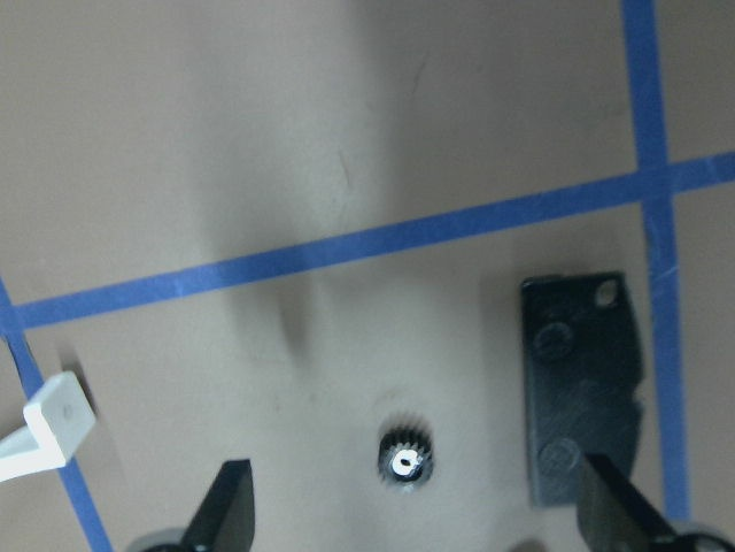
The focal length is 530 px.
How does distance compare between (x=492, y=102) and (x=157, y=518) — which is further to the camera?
(x=157, y=518)

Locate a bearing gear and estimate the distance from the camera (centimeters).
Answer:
(405, 461), 20.6 centimeters

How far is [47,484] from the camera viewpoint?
224 mm

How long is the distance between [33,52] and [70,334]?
0.101m

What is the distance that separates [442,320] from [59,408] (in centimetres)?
14.4

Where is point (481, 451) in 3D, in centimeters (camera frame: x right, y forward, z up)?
(4.4, 21.0, -6.8)

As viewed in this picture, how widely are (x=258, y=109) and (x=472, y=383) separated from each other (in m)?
0.125

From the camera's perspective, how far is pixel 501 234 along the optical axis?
7.32 inches

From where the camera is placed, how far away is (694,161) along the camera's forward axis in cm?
17.6

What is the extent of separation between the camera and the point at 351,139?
18.0cm

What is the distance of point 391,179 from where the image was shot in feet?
0.600

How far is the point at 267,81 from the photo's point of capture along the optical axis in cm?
17.6

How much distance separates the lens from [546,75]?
17.1 centimetres

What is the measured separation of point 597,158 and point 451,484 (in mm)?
135

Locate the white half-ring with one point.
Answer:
[46,426]

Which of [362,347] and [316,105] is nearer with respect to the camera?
[316,105]

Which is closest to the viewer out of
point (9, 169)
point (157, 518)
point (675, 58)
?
point (675, 58)

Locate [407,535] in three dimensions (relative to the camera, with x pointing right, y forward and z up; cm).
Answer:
(1.5, 22.2, -10.7)

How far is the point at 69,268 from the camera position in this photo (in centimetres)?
19.8
